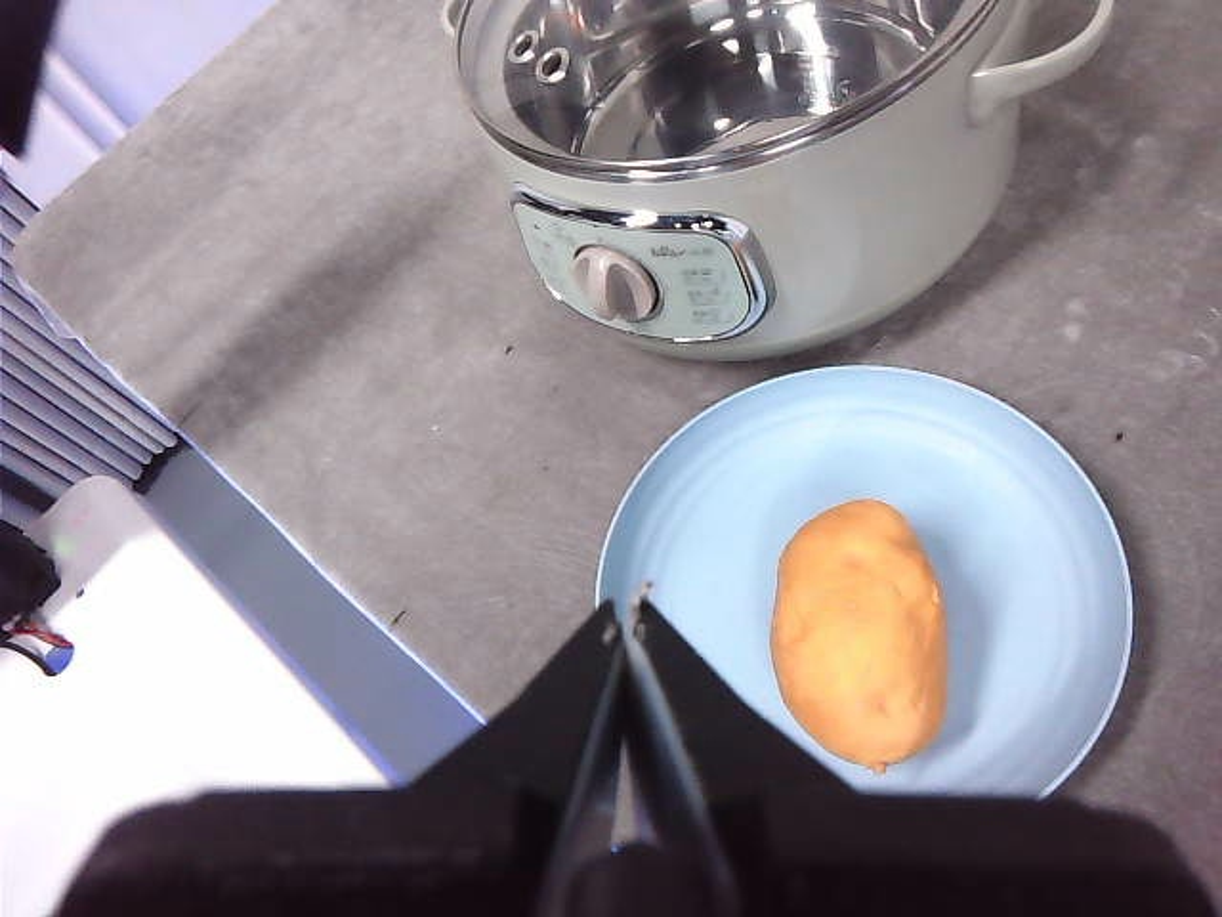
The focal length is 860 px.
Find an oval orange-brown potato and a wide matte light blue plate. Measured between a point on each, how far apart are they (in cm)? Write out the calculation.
Oval orange-brown potato: at (860, 621), depth ≈ 29.0 cm
Wide matte light blue plate: at (1016, 530), depth ≈ 34.5 cm
Difference in the image plane ≈ 8.1 cm
Depth difference = 34.5 - 29.0 = 5.5 cm
Total distance = sqrt(difference in the image plane^2 + depth difference^2) = sqrt(8.1^2 + 5.5^2) = 9.8 cm
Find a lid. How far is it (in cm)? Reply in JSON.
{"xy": [604, 86], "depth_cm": 45.5}
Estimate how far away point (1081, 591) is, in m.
0.323
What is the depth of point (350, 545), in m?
0.449
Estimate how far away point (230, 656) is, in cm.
44.3
